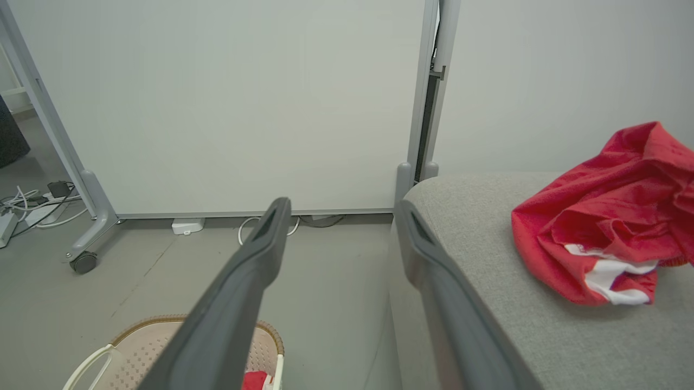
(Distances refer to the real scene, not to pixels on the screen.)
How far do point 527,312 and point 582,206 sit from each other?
11.1 cm

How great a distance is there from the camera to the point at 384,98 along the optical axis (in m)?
0.677

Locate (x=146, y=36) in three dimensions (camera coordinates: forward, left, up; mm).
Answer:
(591, 459, 366)

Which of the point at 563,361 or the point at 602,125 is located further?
the point at 602,125

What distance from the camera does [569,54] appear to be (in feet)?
2.014

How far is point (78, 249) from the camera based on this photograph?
2.369 feet

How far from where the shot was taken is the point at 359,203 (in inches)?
33.37

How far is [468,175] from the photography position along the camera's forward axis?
0.487 m

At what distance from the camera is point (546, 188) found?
301 millimetres

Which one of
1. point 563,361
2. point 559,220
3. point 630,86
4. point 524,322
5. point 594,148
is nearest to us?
point 563,361

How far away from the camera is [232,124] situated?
70.6 cm

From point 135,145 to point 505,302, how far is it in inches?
36.19

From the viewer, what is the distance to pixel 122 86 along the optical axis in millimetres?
648

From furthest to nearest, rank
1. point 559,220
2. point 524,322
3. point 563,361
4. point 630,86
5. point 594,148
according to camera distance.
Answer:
point 594,148, point 630,86, point 559,220, point 524,322, point 563,361

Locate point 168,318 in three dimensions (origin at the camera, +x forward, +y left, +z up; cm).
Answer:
(44.7, 30.5, -21.8)

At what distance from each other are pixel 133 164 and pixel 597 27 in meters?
1.270

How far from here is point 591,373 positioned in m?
0.184

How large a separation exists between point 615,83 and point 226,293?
0.990 m

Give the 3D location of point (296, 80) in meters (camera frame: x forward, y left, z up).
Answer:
(0.651, 0.119, 0.279)

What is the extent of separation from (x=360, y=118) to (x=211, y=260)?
0.601 metres

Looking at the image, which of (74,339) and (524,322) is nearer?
(524,322)

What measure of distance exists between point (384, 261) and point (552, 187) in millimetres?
527

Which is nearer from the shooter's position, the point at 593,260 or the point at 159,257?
the point at 593,260
